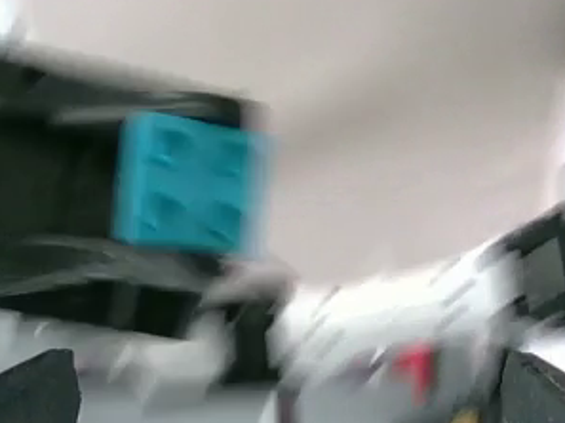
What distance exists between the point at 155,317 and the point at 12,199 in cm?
6.0

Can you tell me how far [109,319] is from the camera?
245 millimetres

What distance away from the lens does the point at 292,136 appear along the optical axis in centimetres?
79.3

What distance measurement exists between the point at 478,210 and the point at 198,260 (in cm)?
71.1

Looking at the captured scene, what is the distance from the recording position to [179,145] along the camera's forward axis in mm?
181

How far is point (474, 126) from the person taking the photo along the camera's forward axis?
0.793 metres

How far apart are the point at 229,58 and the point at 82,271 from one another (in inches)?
22.24

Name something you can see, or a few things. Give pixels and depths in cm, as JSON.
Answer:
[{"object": "cyan lego", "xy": [189, 183], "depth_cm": 17.9}]

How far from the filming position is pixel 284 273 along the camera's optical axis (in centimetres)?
89.5

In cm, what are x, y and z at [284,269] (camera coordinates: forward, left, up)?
(89.0, -0.3, -7.0)

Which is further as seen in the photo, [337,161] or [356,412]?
[356,412]

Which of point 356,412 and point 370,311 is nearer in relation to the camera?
point 370,311

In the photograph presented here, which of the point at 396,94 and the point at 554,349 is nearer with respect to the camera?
the point at 396,94

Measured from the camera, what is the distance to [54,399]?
136mm

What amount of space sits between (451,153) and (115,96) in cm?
64.4

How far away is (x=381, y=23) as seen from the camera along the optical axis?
73.1cm

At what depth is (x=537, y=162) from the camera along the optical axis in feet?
2.683

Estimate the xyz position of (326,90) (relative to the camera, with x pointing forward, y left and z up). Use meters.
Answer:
(0.767, -0.045, 0.121)
